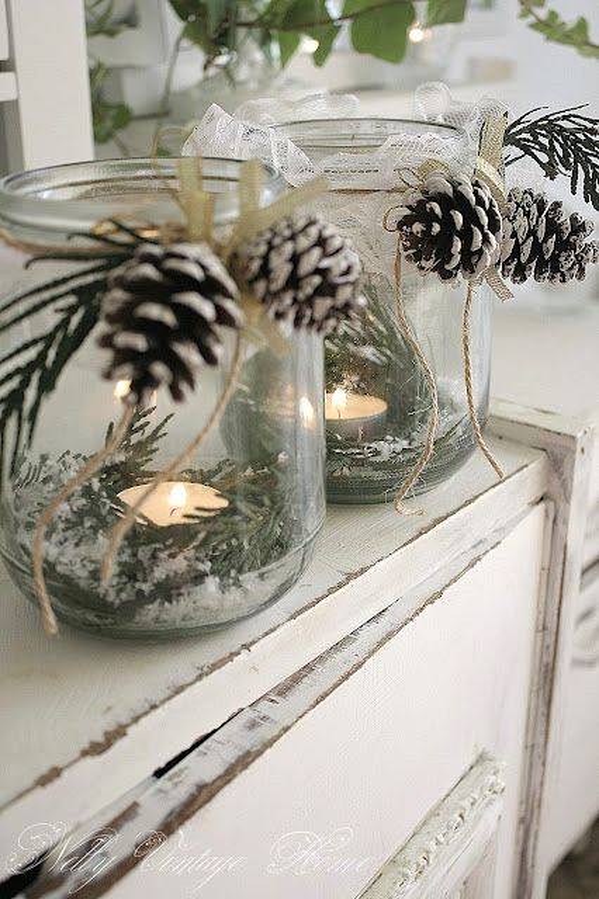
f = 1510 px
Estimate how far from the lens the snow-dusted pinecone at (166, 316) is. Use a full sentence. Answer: From the viewpoint of this photo, the snow-dusted pinecone at (166, 316) is 440 millimeters away.
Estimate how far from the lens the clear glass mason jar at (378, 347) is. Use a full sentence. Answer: From the viewpoint of this photo, the clear glass mason jar at (378, 347) is 615 millimeters away.
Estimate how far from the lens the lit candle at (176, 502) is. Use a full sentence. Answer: From the viewpoint of this photo, the lit candle at (176, 502) is 544 millimeters away.
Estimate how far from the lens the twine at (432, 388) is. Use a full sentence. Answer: From the viewpoint of this photo, the twine at (432, 388) is 578 millimeters away.
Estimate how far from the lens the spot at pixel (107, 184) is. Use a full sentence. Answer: From the viewpoint of this photo, the spot at pixel (107, 184) is 544 millimeters away.
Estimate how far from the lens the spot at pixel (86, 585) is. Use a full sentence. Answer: From the viewpoint of this photo, the spot at pixel (86, 585) is 525 millimeters away.
